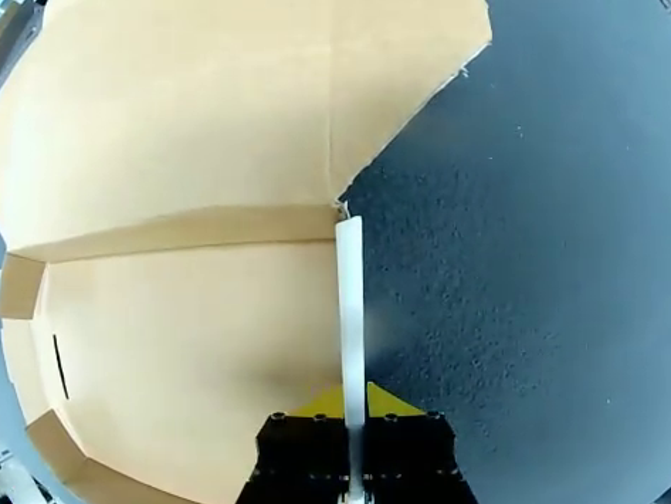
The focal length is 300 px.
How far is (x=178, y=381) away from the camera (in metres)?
0.111

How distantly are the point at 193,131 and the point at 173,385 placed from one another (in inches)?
4.49

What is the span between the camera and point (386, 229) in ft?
0.349

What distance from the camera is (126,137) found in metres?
0.122

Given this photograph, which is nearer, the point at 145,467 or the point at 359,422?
the point at 359,422

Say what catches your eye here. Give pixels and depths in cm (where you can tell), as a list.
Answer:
- thin upright end wall [349, 297]
- box floor [172, 354]: 11.2 cm

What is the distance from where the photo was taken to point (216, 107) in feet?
0.381

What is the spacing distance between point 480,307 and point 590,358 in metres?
0.069

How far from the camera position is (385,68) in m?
0.109

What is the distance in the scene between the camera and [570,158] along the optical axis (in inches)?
3.90

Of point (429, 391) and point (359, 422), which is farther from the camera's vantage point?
point (429, 391)

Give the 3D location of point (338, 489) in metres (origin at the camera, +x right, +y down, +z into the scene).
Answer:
(0.000, 0.052, 0.051)

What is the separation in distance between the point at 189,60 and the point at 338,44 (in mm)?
79

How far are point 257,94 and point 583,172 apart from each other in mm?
150

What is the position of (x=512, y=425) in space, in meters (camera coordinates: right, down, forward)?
(0.076, 0.074, 0.096)

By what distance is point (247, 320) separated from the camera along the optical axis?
0.109m

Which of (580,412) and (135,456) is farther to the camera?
(135,456)

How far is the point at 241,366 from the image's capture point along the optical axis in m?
0.109
